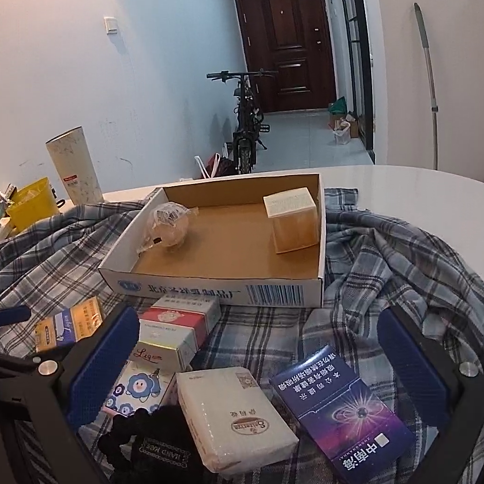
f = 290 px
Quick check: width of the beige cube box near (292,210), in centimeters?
4.8cm
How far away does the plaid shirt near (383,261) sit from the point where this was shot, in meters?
0.254m
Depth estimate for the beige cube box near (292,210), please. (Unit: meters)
0.289m
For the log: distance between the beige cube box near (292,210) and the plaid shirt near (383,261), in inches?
4.1in
